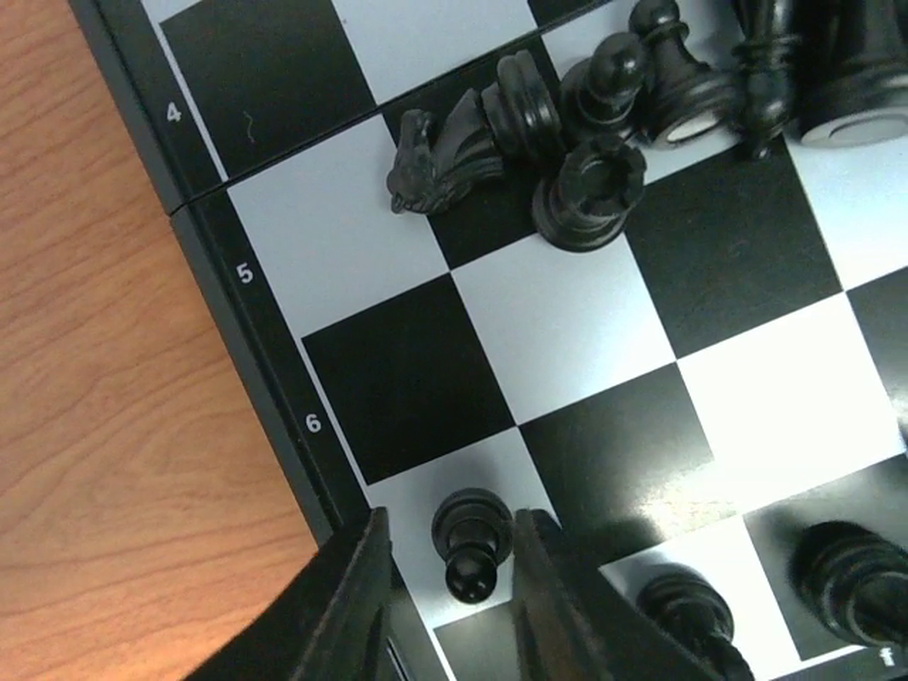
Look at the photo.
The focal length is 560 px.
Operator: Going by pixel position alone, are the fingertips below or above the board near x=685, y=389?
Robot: below
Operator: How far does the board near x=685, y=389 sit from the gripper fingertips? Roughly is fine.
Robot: approximately 2 inches
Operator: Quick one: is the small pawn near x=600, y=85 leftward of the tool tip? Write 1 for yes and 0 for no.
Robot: 0
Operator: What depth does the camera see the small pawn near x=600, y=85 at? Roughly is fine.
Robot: approximately 3 inches
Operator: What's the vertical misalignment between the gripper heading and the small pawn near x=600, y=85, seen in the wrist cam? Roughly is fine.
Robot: 3 inches up
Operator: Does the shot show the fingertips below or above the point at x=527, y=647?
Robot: above
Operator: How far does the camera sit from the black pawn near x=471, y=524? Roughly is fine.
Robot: approximately 4 inches
